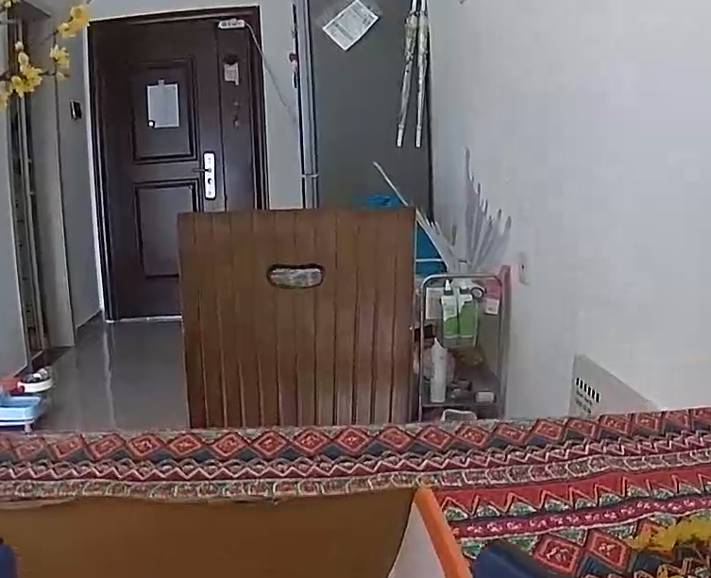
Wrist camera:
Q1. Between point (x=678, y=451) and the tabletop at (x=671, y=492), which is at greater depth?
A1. Point (x=678, y=451).

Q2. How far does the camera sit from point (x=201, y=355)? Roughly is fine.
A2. Approx. 113 centimeters.

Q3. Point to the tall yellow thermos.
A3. Tall yellow thermos not visible.

